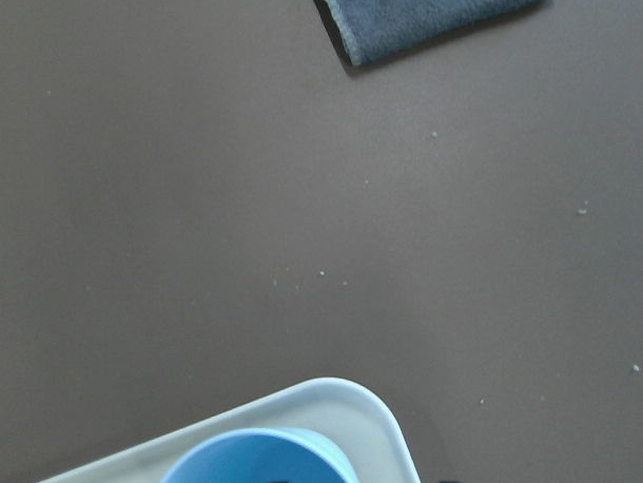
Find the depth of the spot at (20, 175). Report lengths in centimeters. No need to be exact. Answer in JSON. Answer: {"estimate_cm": 29}
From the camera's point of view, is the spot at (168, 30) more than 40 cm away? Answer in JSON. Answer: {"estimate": false}
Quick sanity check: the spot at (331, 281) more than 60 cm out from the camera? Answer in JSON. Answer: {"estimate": false}
